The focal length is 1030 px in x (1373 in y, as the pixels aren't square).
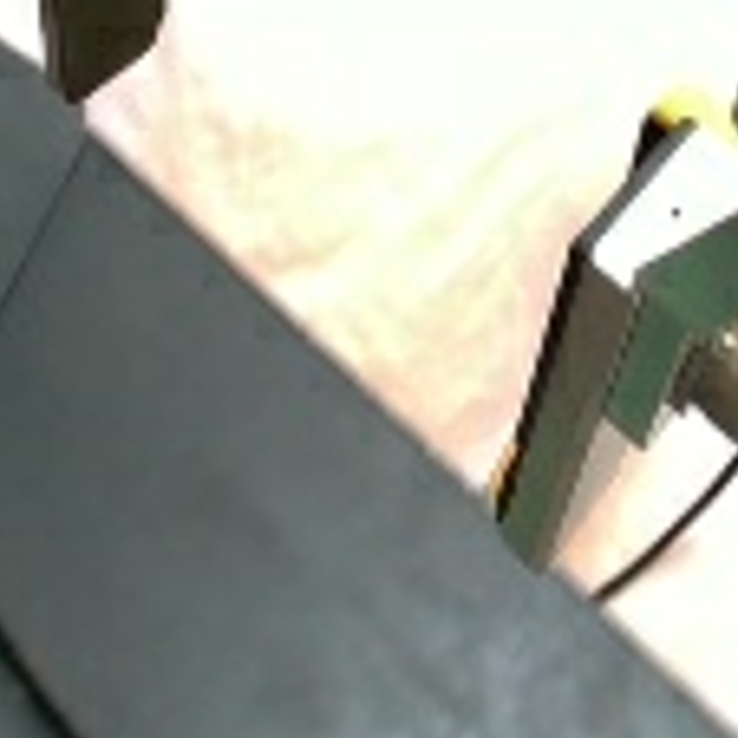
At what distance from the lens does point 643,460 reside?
1.898ft

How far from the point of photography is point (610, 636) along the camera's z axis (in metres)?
0.46

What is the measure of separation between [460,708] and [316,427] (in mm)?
130

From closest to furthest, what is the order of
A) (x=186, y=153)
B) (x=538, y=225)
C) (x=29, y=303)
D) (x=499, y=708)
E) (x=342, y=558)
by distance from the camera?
(x=499, y=708) < (x=342, y=558) < (x=29, y=303) < (x=538, y=225) < (x=186, y=153)

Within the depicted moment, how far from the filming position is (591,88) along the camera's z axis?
0.58 meters

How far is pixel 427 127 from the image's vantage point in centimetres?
61.6

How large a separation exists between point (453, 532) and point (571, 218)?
171mm

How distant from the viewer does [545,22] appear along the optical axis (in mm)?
594

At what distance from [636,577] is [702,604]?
3.3 cm

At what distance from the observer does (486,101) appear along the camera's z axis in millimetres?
604

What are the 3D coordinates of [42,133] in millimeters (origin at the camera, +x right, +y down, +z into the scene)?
(-190, -103, 582)

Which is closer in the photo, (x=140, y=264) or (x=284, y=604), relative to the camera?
(x=284, y=604)

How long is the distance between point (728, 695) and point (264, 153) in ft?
1.17

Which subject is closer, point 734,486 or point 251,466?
point 251,466

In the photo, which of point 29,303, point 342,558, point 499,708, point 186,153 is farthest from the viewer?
point 186,153

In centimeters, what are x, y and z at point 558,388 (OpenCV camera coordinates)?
(2.0, 0.2, 11.3)

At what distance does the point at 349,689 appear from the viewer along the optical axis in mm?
435

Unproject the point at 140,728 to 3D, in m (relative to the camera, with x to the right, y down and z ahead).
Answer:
(-0.095, 0.113, 0.414)

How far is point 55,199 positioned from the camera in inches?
22.97

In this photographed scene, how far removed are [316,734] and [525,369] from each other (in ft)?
0.77

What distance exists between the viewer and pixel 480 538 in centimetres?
48.4

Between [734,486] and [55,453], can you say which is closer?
[55,453]

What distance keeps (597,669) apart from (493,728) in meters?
0.05
